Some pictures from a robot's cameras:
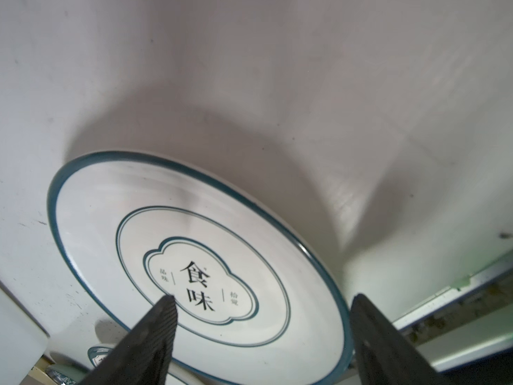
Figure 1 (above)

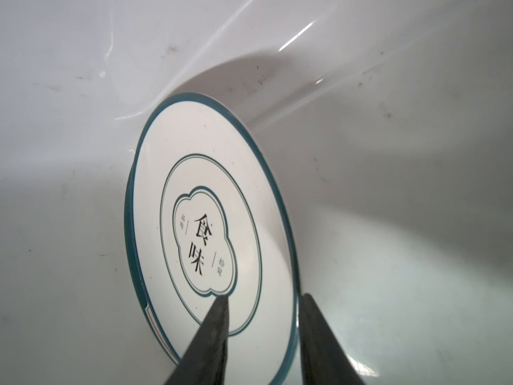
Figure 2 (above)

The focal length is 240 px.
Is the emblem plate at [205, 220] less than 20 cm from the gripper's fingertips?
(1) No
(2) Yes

2

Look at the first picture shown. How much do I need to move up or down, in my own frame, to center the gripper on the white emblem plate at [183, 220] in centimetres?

Up: 1.3 cm

